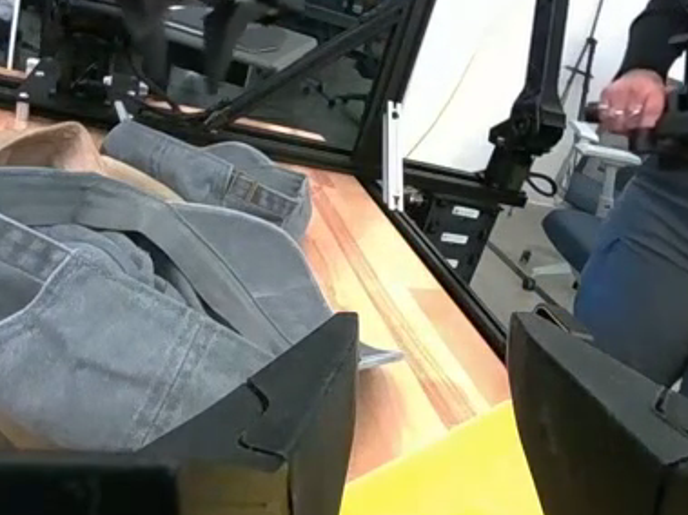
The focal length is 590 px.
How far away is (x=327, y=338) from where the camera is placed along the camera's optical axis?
3.62 inches

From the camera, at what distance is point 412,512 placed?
0.297m

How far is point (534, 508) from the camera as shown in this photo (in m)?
0.325

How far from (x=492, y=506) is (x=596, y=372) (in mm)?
275

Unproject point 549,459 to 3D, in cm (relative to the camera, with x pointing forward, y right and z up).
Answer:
(8.4, 2.9, -2.9)

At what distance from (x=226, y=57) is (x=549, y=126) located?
0.557 meters

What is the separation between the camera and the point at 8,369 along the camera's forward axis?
0.232m

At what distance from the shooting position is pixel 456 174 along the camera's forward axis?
95.7 centimetres

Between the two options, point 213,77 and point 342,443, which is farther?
point 213,77

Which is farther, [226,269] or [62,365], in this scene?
[226,269]

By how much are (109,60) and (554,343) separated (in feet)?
2.297

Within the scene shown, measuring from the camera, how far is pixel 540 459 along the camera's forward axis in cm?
8.7

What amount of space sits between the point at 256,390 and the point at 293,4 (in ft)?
1.550

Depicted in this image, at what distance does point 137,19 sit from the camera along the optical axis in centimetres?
42.9

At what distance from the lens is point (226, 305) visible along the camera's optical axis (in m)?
0.366

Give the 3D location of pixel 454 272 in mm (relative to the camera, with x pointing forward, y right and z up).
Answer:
(622, 118, -16)

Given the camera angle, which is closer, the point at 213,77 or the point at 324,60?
the point at 213,77

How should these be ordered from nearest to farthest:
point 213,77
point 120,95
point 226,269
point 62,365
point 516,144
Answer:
point 62,365, point 226,269, point 213,77, point 120,95, point 516,144

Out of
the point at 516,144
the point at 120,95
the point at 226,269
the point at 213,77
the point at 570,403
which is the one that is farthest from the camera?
the point at 516,144

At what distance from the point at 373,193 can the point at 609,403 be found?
28.39 inches

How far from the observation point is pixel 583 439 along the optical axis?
72 mm

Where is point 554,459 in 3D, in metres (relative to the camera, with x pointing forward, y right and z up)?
(0.081, 0.029, -0.028)

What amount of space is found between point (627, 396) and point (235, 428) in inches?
1.82
